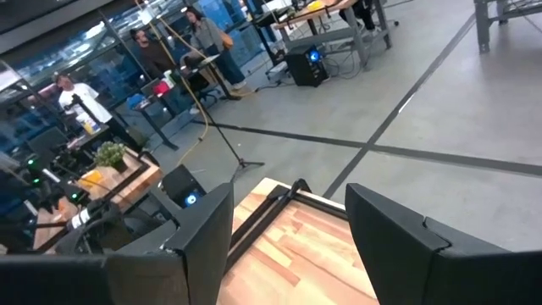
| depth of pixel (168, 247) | 6cm |
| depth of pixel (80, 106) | 313cm |
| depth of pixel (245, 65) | 583cm |
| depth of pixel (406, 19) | 427cm |
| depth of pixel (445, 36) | 324cm |
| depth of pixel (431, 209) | 162cm |
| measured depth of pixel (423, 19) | 395cm |
